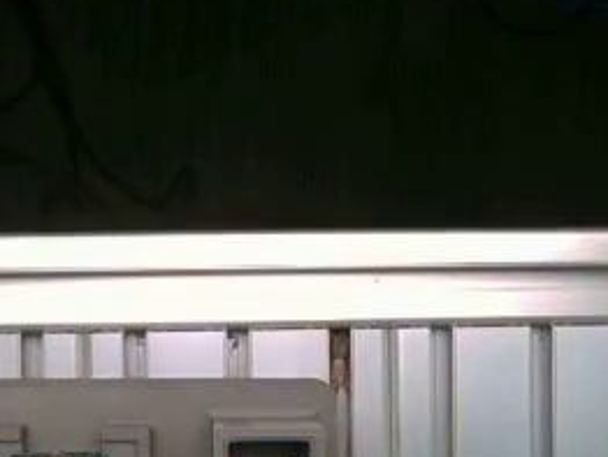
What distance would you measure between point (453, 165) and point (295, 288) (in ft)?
2.941

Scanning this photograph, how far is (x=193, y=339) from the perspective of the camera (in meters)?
0.354

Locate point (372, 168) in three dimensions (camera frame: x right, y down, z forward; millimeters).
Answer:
(88, -76, 1218)

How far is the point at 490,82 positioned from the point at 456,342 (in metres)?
0.929

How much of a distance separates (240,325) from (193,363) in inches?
0.91

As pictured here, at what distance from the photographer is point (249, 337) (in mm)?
356

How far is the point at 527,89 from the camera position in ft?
4.090

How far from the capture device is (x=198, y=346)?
13.92 inches

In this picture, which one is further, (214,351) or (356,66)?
(356,66)

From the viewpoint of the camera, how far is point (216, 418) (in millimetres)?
336

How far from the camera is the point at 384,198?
1216 millimetres

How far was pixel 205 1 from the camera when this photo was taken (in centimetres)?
121.9

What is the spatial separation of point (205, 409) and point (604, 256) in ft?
0.553

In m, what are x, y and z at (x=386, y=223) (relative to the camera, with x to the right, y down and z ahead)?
(0.106, -0.004, 1.214)

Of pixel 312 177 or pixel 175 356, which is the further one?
pixel 312 177

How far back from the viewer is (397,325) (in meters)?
0.362

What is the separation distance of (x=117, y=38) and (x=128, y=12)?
3.6cm

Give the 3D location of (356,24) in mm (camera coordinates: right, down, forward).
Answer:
(66, -262, 1233)

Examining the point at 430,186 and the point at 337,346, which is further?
the point at 430,186

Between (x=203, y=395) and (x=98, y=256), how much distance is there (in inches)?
2.66

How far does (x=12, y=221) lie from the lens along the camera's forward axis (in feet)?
3.854
